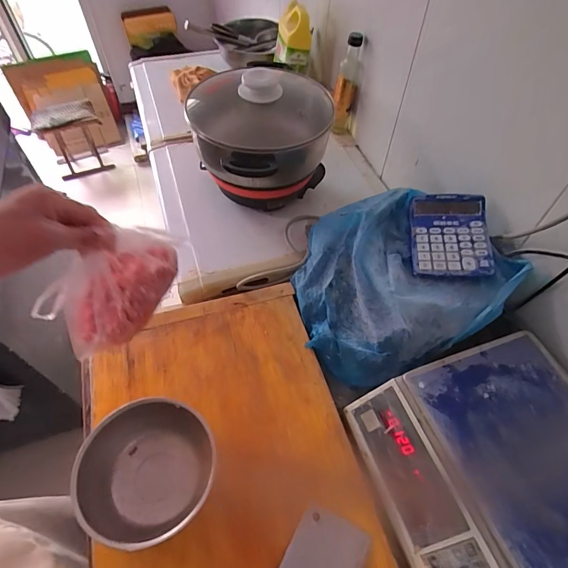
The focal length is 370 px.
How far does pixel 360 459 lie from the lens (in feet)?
1.847

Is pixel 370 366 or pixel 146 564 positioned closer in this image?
pixel 146 564

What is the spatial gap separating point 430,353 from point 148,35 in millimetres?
2199

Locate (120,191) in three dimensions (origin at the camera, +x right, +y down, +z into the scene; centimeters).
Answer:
(-102.6, -58.1, 234.5)

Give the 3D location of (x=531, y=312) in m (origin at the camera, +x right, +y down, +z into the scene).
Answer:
(0.395, 0.046, 0.598)

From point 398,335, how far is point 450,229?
205mm

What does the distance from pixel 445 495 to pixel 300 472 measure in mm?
184

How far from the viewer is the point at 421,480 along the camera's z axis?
49.5 centimetres

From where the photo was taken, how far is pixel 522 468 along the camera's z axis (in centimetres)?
46.0

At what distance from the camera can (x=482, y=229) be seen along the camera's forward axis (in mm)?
601

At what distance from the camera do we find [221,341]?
63.8cm

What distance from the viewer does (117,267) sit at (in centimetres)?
44.1

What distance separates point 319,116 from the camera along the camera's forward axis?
32.35 inches

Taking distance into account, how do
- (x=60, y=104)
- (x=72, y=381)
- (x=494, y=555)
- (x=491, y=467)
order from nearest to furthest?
(x=494, y=555) → (x=491, y=467) → (x=72, y=381) → (x=60, y=104)

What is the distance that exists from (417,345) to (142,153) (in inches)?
87.35

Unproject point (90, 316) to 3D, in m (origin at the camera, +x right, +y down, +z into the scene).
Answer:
(-0.237, 0.040, 0.460)

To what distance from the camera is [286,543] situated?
46.6 centimetres

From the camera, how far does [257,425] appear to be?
556 mm

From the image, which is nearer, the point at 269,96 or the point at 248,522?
the point at 248,522

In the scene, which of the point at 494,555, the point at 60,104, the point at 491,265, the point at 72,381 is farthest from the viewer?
the point at 60,104

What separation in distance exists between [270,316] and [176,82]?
0.810 metres

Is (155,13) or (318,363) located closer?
(318,363)

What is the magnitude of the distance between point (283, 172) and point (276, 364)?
37.1 centimetres
